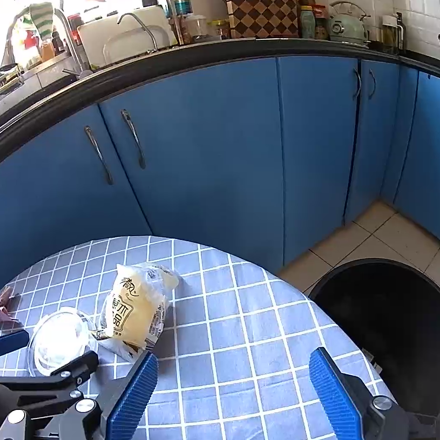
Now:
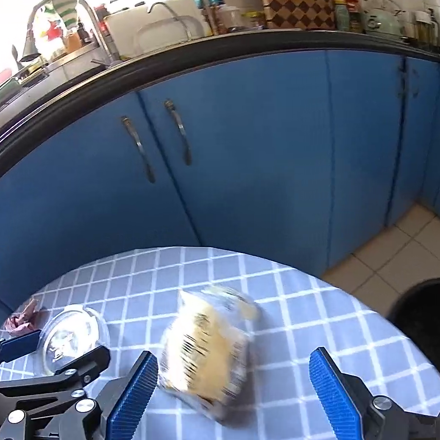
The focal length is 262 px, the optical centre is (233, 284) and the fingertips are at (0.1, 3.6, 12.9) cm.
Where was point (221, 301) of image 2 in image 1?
[147, 271]
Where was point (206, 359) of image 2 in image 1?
[130, 313]
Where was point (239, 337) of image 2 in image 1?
[162, 301]
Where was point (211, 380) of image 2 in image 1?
[135, 331]
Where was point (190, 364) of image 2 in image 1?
[116, 314]
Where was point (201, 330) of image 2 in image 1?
[127, 291]
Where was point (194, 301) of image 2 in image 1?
[124, 270]
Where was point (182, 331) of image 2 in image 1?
[114, 292]
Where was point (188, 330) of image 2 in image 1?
[117, 290]
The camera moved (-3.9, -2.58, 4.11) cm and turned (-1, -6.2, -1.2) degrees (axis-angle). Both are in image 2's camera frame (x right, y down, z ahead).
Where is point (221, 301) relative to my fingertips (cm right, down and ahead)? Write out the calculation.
In image 1: (147, 271)
Lens distortion: too large to triangulate
Estimated depth ≈ 16.5 cm
Right of the camera = (x - centre x) * depth / focal length = (221 - 233) * 16.5 / 262 = -0.8 cm
Down from the camera = (y - centre y) * depth / focal length = (301 - 284) * 16.5 / 262 = 1.1 cm
From the fingertips = (right, down, depth) - fingertips = (-0.8, 1.1, 16.5) - (0.1, 3.6, 12.9) = (-0.9, -2.5, 3.6) cm
If I closed now, would that point be between the fingertips? no
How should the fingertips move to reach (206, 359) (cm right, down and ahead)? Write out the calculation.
In image 1: (130, 313)
Lens distortion: small
Corrected for the turn = (130, 313) rotated by (1, 6.2, 1.2) degrees = (161, 306)
Parallax in y = 306 - 359 = -53 px
Pixels from centre = 306 - 284 = 22 px
Depth = (focal length * move down - pixels from centre * move ahead) / parallax = (262 * (-2.58) - 22 * 4.11) / (-53) = (-675.96 - 90.42) / (-53) = -766.38 / (-53) = 14.5 cm
Right of the camera = (x - centre x) * depth / focal length = (206 - 233) * 14.5 / 262 = -1.5 cm
Down from the camera = (y - centre y) * depth / focal length = (359 - 284) * 14.5 / 262 = 4.2 cm
From the fingertips = (right, down, depth) - fingertips = (-1.5, 4.2, 14.5) - (0.1, 3.6, 12.9) = (-1.6, 0.6, 1.6) cm
If I closed now, would that point be between the fingertips? maybe
